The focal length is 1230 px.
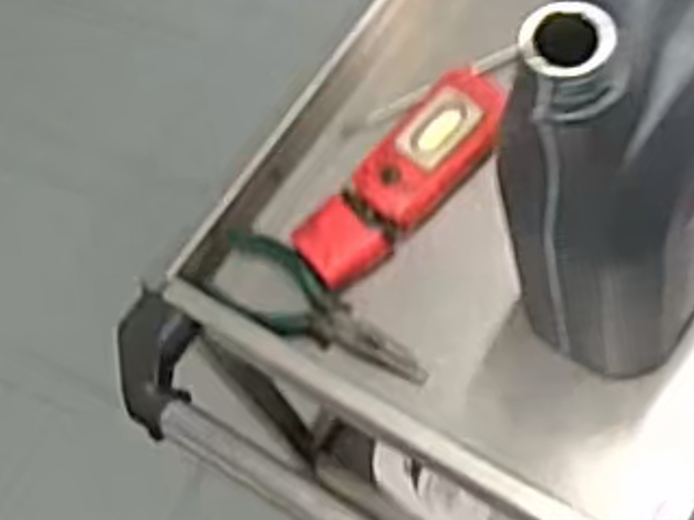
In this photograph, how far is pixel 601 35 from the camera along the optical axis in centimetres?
48.4

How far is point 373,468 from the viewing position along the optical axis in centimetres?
99.6

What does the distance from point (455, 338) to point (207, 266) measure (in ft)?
0.558

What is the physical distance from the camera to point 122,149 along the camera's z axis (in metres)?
2.066

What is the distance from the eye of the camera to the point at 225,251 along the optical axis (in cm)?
82.8

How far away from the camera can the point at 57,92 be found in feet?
6.945

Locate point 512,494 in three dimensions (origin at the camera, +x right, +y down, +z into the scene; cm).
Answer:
(9.1, 12.9, 68.0)

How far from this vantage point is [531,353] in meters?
0.750

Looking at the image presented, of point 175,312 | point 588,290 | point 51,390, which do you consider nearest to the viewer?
point 588,290

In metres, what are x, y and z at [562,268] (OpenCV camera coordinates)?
(0.110, 0.005, 0.621)

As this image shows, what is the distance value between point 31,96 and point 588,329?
1.626 m

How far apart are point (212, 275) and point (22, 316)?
1308 millimetres

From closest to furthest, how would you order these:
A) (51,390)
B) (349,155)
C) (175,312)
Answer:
(175,312) < (349,155) < (51,390)

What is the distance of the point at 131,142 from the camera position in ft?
6.760

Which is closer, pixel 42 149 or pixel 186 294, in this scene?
pixel 186 294

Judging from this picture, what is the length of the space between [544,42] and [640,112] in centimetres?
6.9

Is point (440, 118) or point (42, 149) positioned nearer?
point (440, 118)

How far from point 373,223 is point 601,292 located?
0.658 ft

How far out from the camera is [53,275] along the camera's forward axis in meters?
2.081

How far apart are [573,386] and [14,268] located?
4.935ft

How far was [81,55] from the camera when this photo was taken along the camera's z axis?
2.135 metres

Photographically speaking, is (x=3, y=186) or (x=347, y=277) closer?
(x=347, y=277)

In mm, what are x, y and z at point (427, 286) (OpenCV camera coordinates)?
(51, 17, 783)
